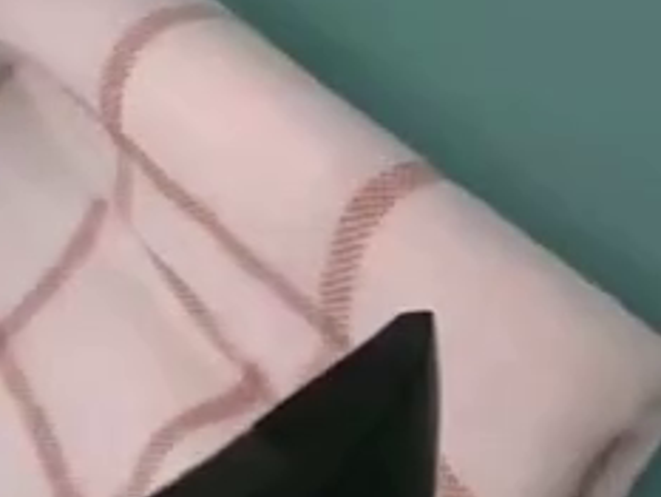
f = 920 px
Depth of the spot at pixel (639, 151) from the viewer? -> 18.0 centimeters.
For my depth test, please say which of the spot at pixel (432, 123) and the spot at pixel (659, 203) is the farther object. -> The spot at pixel (432, 123).
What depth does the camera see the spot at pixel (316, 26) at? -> 24.3 centimeters.
